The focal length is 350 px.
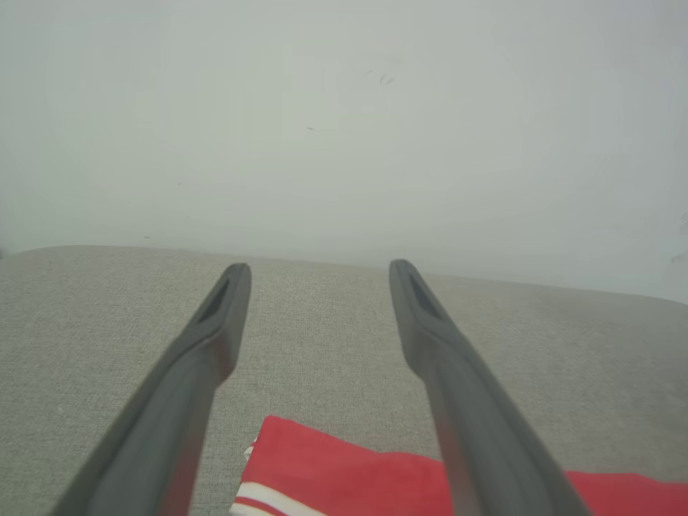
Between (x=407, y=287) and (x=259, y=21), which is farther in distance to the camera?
(x=259, y=21)

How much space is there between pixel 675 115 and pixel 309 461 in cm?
83.3

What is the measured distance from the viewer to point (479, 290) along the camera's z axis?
0.498m

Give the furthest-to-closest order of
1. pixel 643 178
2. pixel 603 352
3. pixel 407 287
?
1. pixel 643 178
2. pixel 603 352
3. pixel 407 287

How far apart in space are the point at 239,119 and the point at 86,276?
1.055ft

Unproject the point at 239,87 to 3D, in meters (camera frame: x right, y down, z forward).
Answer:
(-0.163, -0.266, 0.535)

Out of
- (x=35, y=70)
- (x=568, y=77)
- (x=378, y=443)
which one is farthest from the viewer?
(x=568, y=77)

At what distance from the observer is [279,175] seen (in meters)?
0.604

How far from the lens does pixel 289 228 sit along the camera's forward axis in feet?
2.136

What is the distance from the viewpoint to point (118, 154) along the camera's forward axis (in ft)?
1.856

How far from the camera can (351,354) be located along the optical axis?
339 mm

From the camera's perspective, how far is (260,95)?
542mm

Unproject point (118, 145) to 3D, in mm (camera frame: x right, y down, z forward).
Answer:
(-371, -185, 559)

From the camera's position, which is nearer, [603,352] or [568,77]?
[603,352]

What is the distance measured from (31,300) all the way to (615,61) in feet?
2.901

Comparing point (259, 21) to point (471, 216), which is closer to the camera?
point (259, 21)

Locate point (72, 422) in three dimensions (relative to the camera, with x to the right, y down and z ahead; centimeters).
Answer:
(-18.8, 11.5, 23.7)

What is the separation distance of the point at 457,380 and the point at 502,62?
0.631 meters

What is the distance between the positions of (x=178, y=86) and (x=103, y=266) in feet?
0.979

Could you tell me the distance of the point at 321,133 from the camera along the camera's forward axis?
0.577 metres

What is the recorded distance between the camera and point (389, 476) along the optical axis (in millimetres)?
236

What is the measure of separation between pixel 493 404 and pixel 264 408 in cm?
24.3

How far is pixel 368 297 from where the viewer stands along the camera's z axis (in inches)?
17.07
